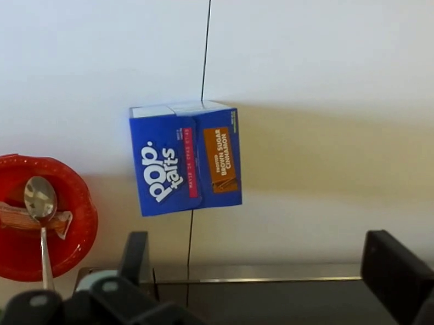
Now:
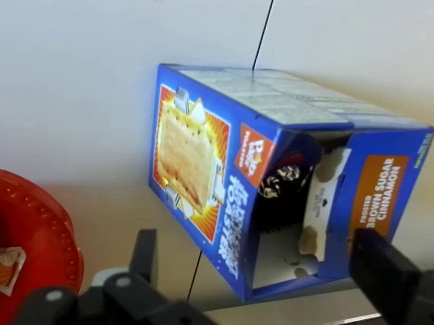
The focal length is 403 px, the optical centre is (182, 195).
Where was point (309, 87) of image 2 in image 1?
[211, 101]
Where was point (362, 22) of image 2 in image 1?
[279, 61]
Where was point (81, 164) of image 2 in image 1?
[102, 163]
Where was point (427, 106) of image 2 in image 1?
[365, 112]
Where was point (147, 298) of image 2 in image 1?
on the gripper
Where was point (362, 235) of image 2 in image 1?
on the gripper
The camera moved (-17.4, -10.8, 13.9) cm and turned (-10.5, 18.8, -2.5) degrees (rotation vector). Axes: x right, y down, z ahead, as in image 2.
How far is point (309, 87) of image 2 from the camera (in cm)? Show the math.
Match in image 1: (211, 101)
Lens distortion: small
Without the rotation = (211, 101) rotated by (10.5, -18.8, 2.5) degrees = (80, 12)
Parallax in x = 80 - 309 = -229 px
Pixels from centre = 80 - 182 = -102 px
Depth = (focal length × move right - pixels from centre × move ahead) / parallax = (403 × (-17.4) - (-102) × 13.9) / (-229) = (-7012.2 - (-1417.8)) / (-229) = -5594.4 / (-229) = 24.4 cm
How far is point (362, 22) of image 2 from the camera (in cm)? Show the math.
Match in image 1: (279, 61)
Lens distortion: small
Without the rotation = (279, 61) rotated by (10.5, -18.8, 2.5) degrees = (155, -21)
Parallax in x = 155 - 362 = -207 px
Pixels from centre = 155 - 182 = -27 px
Depth = (focal length × move right - pixels from centre × move ahead) / parallax = (403 × (-17.4) - (-27) × 13.9) / (-207) = (-7012.2 - (-375.3)) / (-207) = -6636.9 / (-207) = 32.1 cm
